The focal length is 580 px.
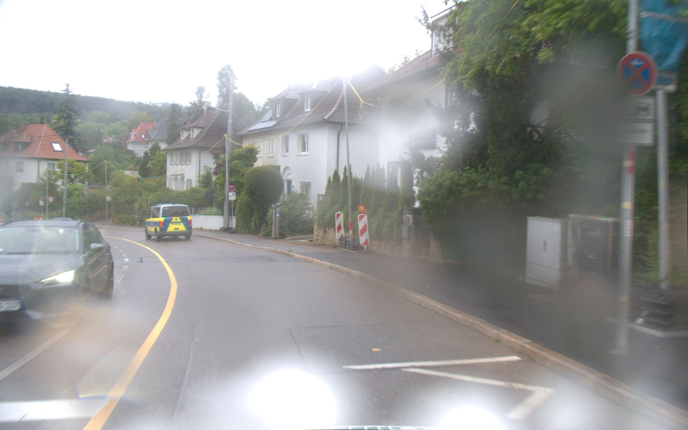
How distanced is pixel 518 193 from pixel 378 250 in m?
6.50

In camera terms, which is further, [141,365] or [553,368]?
[141,365]

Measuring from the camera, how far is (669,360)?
5971mm

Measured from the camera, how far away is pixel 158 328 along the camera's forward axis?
8.78 metres

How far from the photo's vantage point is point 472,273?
14274 mm

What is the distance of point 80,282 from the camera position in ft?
27.7

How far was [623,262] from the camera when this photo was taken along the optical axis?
8.74 metres

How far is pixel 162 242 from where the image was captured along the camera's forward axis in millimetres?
31503

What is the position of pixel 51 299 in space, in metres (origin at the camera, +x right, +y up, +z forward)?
(-4.13, -1.17, 8.02)

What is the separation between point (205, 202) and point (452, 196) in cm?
4273

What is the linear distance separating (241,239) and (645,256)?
92.6ft

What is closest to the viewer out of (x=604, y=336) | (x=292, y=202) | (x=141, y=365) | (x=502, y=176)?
(x=141, y=365)

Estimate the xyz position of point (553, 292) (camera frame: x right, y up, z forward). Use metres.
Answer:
(3.66, -1.38, 10.40)

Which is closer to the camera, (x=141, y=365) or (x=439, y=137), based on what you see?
(x=141, y=365)

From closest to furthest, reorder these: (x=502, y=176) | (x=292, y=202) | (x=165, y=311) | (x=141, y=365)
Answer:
1. (x=141, y=365)
2. (x=165, y=311)
3. (x=502, y=176)
4. (x=292, y=202)

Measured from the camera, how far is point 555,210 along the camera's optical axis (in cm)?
1402

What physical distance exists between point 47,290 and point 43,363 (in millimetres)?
1730

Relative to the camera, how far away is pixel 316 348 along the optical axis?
23.4ft

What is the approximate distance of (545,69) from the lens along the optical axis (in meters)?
6.67

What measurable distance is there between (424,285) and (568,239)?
3.20 metres

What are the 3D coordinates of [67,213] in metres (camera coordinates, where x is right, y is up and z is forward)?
(-32.83, -0.26, 67.31)

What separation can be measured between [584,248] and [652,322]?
2768 millimetres

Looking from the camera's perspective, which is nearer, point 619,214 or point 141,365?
point 141,365
